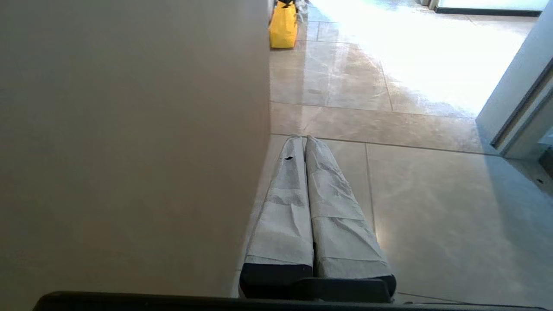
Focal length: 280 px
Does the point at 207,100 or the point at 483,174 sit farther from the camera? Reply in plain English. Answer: In this photo, of the point at 207,100 and the point at 483,174, the more distant one is the point at 483,174.
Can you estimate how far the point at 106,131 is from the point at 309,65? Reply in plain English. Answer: The direct distance between the point at 309,65 and the point at 106,131 works out to 1605 millimetres.
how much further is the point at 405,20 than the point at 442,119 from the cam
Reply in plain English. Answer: The distance from the camera to the point at 405,20 minus the distance to the point at 442,119 comes out to 970 millimetres.
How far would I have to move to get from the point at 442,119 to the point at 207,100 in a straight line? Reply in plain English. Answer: The real-world distance between the point at 442,119 and the point at 207,100 is approximately 1253 millimetres.
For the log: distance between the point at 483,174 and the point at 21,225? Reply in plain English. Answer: The straight-line distance between the point at 483,174 and the point at 21,225 is 1298 millimetres.
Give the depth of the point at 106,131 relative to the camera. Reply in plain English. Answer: From where the picture was taken, the point at 106,131 is about 227 millimetres away.
